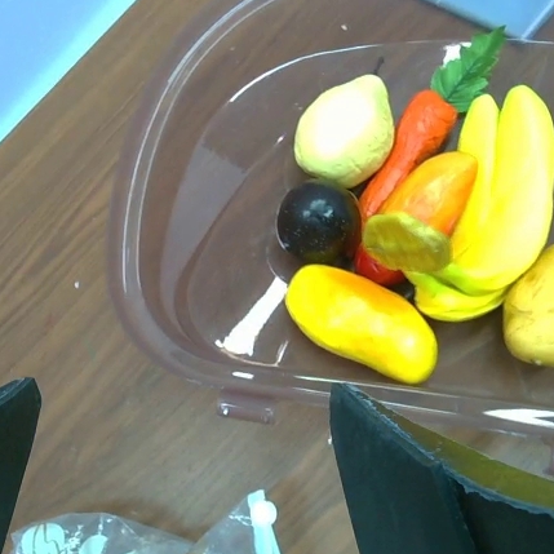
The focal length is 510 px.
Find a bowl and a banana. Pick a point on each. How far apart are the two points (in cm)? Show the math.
Bowl: at (199, 266), depth ≈ 45.7 cm
Banana: at (513, 224), depth ≈ 33.3 cm
Offset across the image ≈ 21.3 cm
Depth offset = 45.7 - 33.3 = 12.4 cm
Distance = sqrt(offset across the image^2 + depth offset^2) = sqrt(21.3^2 + 12.4^2) = 24.6 cm
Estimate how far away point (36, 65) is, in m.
0.544
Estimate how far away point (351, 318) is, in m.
0.353
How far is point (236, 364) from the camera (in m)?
0.425
